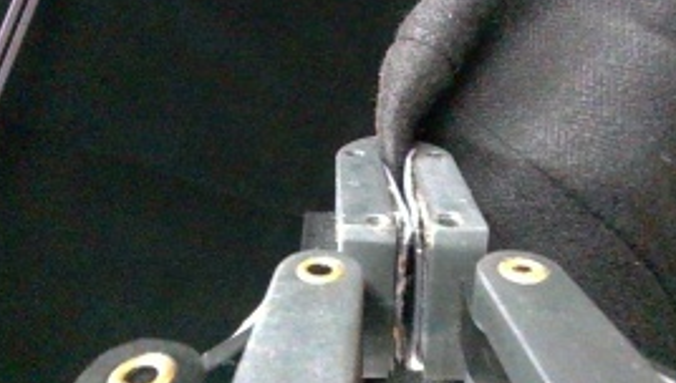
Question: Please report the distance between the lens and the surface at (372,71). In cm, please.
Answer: 143.1 cm.

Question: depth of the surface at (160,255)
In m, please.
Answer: 1.299 m.

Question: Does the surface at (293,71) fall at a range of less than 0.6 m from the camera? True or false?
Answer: False.

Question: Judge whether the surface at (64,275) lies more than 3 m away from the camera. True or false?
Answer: False.

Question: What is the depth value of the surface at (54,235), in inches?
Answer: 46.2 in.

